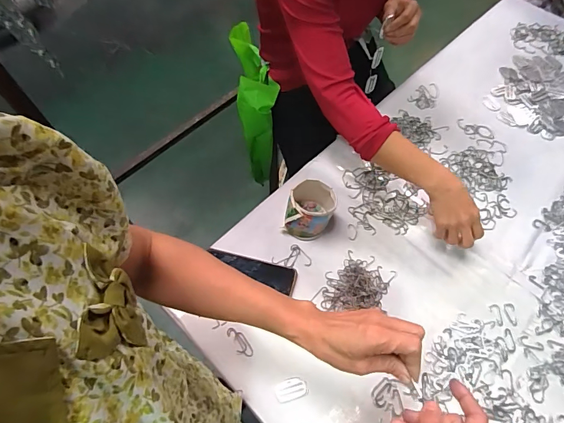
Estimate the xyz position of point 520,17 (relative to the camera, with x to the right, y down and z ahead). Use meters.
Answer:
(0.679, -0.551, 1.028)

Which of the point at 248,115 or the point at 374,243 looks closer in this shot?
the point at 374,243

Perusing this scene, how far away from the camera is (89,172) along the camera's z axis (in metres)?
0.307

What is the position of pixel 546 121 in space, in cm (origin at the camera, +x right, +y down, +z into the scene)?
(60.3, -20.6, 81.8)

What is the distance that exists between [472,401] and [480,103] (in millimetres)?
729

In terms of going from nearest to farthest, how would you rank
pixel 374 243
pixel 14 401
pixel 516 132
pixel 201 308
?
pixel 14 401
pixel 201 308
pixel 374 243
pixel 516 132

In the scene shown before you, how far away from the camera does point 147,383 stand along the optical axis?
29.2 cm

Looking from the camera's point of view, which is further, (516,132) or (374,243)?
(516,132)

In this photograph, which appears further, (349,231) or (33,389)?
(349,231)

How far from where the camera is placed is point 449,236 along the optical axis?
644 millimetres

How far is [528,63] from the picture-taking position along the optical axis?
919 mm

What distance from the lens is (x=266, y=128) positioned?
3.157 ft

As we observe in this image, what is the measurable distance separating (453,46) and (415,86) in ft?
0.693

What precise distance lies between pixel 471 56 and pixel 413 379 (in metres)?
0.887

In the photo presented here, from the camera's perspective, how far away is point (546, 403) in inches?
21.30

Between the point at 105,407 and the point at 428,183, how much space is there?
0.536m

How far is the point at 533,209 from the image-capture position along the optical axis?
70.6cm

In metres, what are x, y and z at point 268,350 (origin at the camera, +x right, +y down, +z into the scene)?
(-0.020, 0.222, 0.606)

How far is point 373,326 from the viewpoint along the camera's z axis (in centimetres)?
36.6

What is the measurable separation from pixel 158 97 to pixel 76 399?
6.851 ft

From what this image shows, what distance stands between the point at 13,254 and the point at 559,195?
86.0cm

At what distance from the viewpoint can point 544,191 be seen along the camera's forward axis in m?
0.723

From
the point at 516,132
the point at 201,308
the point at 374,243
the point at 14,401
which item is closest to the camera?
the point at 14,401
